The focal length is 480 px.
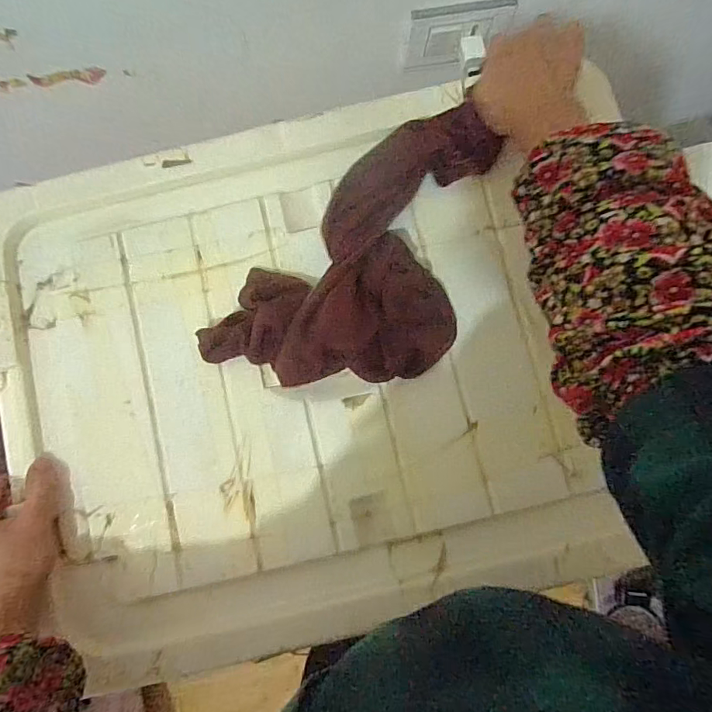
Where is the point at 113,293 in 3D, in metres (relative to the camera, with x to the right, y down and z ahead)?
(-0.224, -0.057, 0.443)

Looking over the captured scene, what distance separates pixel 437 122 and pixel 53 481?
0.457 m

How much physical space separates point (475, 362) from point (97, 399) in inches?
13.49

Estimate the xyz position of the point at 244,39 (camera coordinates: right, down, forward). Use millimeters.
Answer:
(-128, -363, 553)

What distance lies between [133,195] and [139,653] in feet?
1.323

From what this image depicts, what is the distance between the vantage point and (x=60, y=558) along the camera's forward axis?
407 mm

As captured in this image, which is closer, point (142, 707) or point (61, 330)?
point (142, 707)

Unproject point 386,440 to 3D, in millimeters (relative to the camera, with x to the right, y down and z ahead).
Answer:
(27, 75, 421)

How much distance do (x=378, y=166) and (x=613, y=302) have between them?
23.6 centimetres

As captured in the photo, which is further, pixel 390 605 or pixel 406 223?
pixel 406 223

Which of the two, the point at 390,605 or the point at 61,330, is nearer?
the point at 390,605

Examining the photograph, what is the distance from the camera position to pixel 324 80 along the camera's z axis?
0.594 meters

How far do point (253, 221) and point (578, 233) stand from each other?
0.288 m

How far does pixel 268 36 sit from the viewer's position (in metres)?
0.561

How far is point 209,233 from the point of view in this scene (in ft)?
1.473

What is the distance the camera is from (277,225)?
45.0 centimetres

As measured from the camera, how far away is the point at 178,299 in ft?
1.449

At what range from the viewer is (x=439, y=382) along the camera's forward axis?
42.7cm

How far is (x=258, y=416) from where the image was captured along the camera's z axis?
0.429m

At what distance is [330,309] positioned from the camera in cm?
38.7

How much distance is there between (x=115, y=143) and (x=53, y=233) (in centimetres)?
21.5
